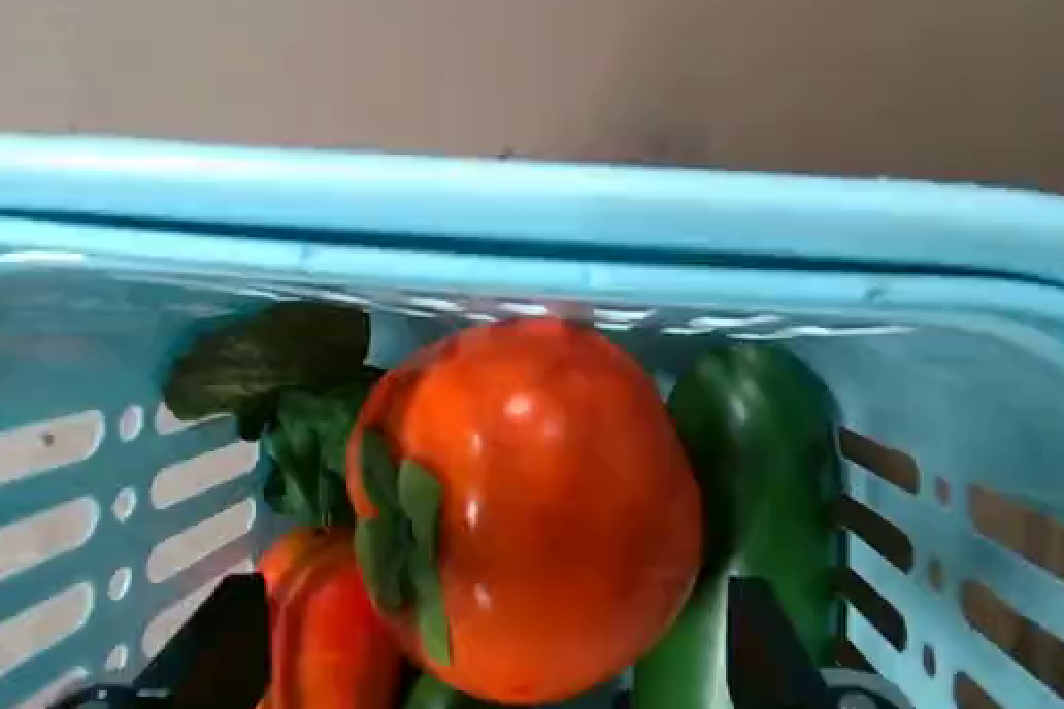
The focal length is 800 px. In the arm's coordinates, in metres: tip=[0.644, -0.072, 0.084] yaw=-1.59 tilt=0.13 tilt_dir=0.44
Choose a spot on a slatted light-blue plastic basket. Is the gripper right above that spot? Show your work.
Slatted light-blue plastic basket: at (669, 190)
Where the gripper would land: (503, 585)
Error right in the image ≈ 0.026 m
Error up in the image ≈ 0.066 m
Image right, in the arm's axes = (cos(yaw), sin(yaw)) = (cos(-1.59), sin(-1.59)) = (-0.019, -1.000)
Image up, in the arm's axes = (-sin(yaw), cos(yaw)) = (1.000, -0.019)
Move = error right * image right + error up * image up = 0.026 * (-0.019, -1.000) + 0.066 * (1.000, -0.019) = (0.066, -0.027) m
New position = tip + move = (0.644, -0.072) + (0.066, -0.027) = (0.710, -0.099) m
Distance to move = sqrt(0.066^2 + (-0.027)^2) = 0.071 m
Lined up (within 0.02 m)? 0.071 >= 0.02, so no
